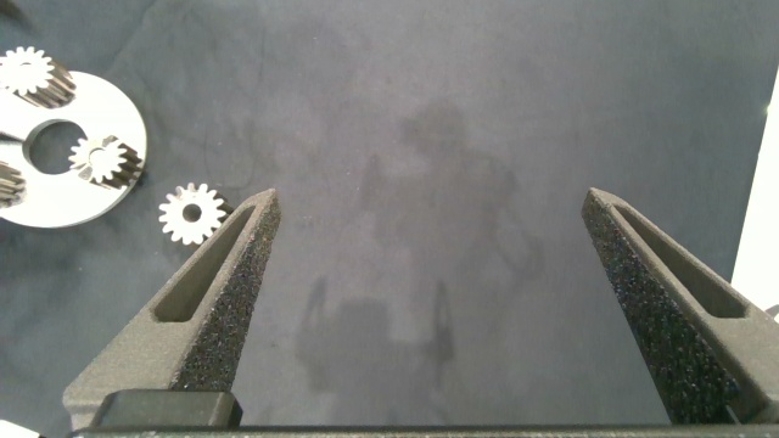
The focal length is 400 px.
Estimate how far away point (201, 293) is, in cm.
8.9
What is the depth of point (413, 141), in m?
0.37
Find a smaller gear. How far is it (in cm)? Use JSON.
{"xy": [196, 211], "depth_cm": 32.9}
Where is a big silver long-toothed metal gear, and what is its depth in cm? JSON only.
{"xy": [33, 77], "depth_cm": 31.8}
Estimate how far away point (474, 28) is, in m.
0.40
